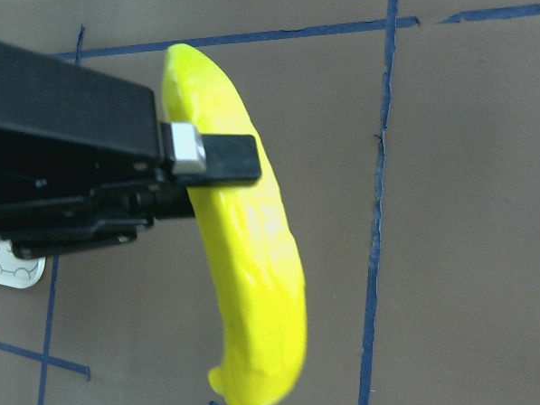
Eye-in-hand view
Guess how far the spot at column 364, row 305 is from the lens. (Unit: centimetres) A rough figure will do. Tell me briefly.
Estimated at 39 cm.
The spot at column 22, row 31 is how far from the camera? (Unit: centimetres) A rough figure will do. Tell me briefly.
It's about 59 cm away.
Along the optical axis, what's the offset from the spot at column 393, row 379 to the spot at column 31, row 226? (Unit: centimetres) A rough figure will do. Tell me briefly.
I'd say -22 cm.
